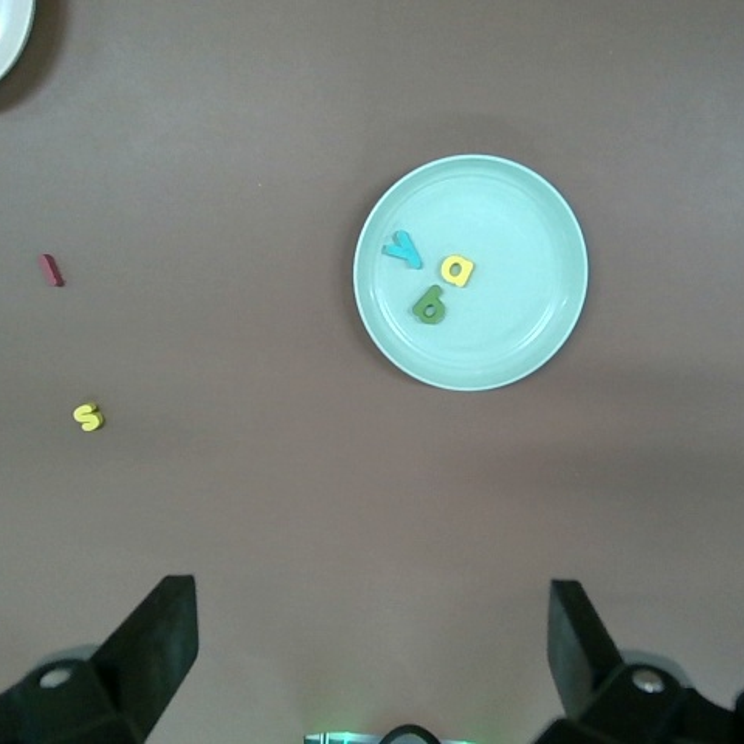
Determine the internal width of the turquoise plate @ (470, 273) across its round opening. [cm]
19
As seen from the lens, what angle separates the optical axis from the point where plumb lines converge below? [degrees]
15
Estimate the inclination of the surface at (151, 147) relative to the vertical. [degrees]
90
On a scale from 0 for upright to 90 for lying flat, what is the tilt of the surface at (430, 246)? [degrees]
88
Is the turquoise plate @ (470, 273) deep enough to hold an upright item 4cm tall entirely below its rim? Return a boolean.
False
